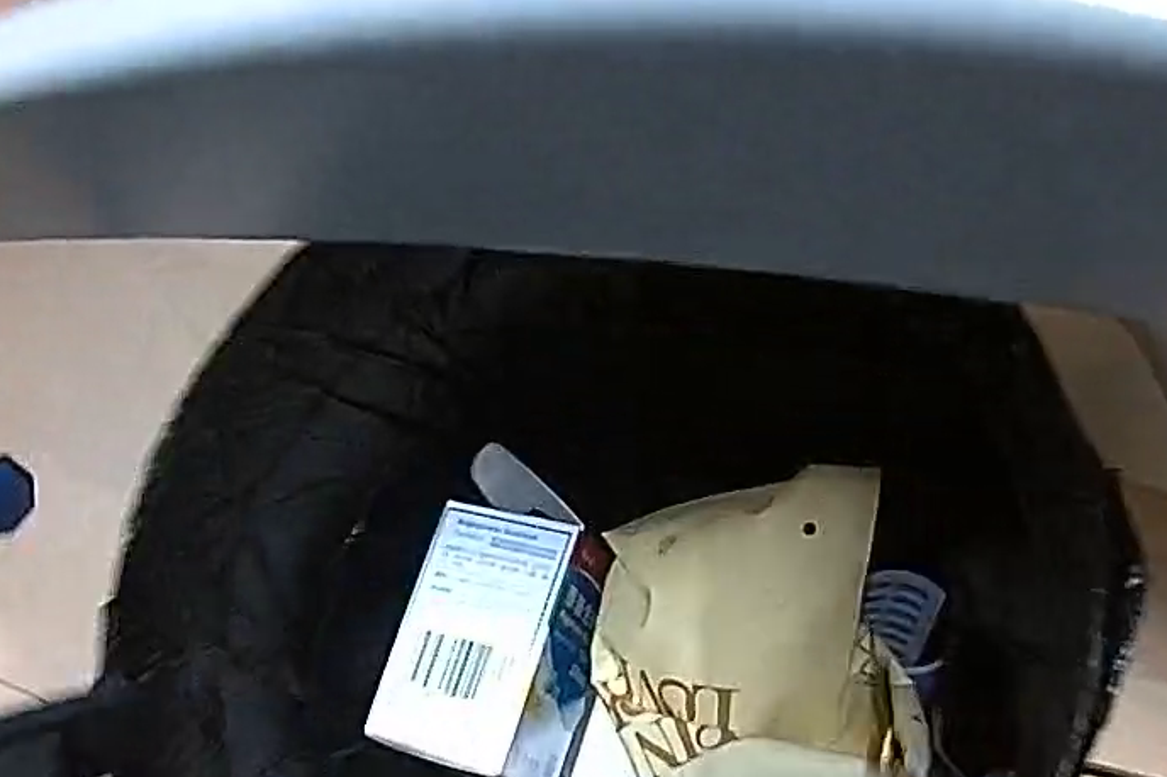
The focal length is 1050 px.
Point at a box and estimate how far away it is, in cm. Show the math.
Position in the image: (487, 693)
Opposite edges: (459, 771), (543, 519)
Size in the image = √((543 − 459)² + (771 − 519)²) = 266 px
True size ≈ 7.9 cm
Distance from the camera = focal length × true size ÷ size in the image = 1050 × 7.9 ÷ 266 = 31.2 cm
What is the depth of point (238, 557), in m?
0.28
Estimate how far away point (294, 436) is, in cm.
28.6
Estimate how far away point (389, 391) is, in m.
0.29
